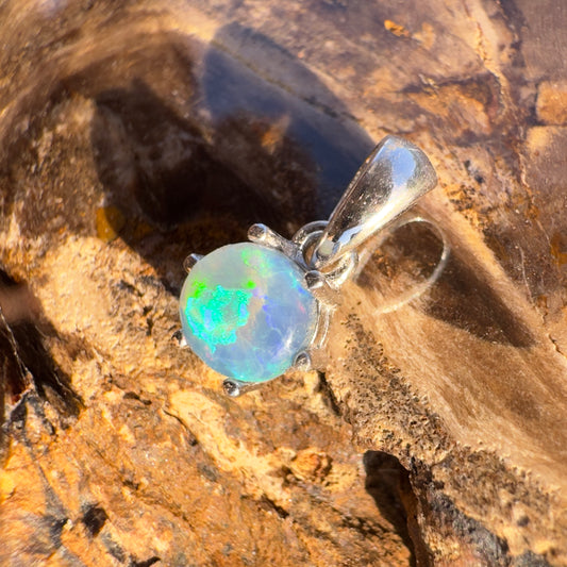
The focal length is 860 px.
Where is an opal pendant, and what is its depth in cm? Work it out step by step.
Location: (293, 274)
Edge pixels: (203, 360), (422, 153)
Span in the image = sqrt((422 - 203)^2 + (360 - 153)^2) = 301 px
Physical span: about 1.3 cm
Distance = focal length * physical span / span in the image = 860 * 1.3 / 301 = 3.7 cm
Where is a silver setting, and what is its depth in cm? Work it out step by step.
Location: (346, 234)
Edge pixels: (224, 392), (414, 147)
Span in the image = sqrt((414 - 224)^2 + (392 - 147)^2) = 310 px
Physical span: about 1.3 cm
Distance = focal length * physical span / span in the image = 860 * 1.3 / 310 = 3.6 cm
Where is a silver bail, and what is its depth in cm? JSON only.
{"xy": [374, 198], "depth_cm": 3.5}
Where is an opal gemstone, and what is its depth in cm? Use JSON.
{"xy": [247, 312], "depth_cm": 3.7}
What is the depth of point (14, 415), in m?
0.041
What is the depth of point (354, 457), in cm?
3.9
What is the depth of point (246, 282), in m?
0.037
